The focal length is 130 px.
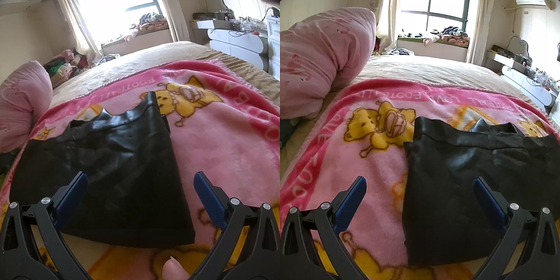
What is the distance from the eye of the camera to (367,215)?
165mm

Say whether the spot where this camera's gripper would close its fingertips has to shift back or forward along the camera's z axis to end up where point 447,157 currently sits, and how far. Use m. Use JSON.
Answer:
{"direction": "forward", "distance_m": 0.071}

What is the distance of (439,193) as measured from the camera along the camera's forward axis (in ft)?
0.523

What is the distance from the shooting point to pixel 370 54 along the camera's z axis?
510mm

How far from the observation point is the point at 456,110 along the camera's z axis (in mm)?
407

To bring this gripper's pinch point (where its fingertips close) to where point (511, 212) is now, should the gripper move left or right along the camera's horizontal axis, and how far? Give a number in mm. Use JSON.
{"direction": "right", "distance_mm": 57}

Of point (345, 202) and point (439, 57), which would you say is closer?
point (345, 202)

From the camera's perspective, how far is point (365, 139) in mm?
282

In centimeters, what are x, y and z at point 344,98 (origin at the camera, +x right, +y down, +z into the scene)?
(-27.2, -15.2, 40.4)

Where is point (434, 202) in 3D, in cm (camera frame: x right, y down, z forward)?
(1.8, 7.7, 15.1)

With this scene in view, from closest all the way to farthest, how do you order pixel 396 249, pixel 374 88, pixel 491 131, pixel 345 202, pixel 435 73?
pixel 345 202
pixel 396 249
pixel 491 131
pixel 374 88
pixel 435 73

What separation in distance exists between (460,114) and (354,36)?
47.5 centimetres

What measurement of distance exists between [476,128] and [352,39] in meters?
0.513

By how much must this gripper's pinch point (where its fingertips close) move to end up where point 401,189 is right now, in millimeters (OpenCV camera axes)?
(-29, 45, 75)

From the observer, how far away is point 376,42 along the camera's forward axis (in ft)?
5.618

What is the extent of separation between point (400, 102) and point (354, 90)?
0.686 feet

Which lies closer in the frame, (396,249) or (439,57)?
(396,249)

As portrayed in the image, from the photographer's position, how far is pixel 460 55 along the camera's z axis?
86.41 inches

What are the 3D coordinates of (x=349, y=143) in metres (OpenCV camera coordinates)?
(-0.161, 0.008, 0.272)

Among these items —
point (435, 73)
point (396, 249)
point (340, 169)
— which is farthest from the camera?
point (435, 73)

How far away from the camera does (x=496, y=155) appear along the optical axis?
21.3cm

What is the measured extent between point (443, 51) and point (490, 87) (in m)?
2.034

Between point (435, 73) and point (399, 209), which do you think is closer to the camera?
point (399, 209)

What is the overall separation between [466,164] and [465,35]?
2864 millimetres

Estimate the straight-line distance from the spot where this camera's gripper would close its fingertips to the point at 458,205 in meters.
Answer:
0.070

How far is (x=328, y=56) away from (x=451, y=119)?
0.476m

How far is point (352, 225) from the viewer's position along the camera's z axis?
0.493ft
